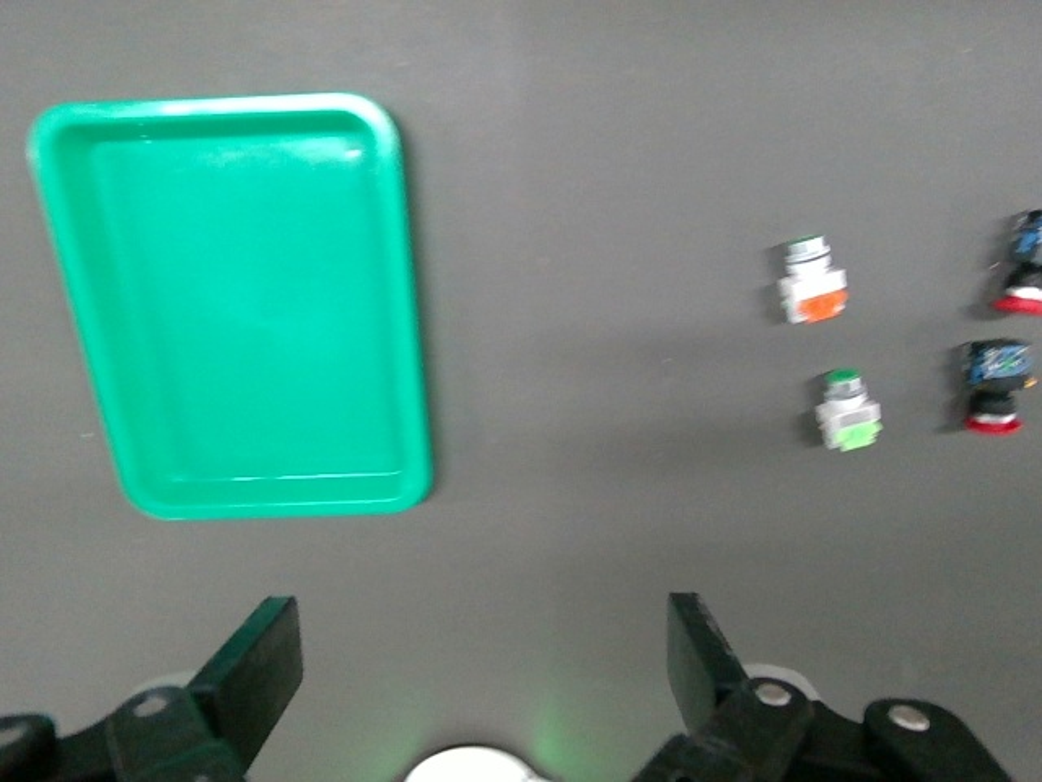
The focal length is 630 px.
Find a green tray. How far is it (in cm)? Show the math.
Position in the image: (230, 232)
Endpoints: (211, 100), (248, 516)
Size in pixels = √((248 - 211)² + (516 - 100)²) = 418 px
True size ≈ 32.8 cm
Depth = focal length × true size / size in pixels = 630 × 32.8 / 418 = 49.4 cm
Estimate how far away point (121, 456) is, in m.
0.524
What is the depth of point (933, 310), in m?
0.514
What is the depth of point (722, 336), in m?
0.521
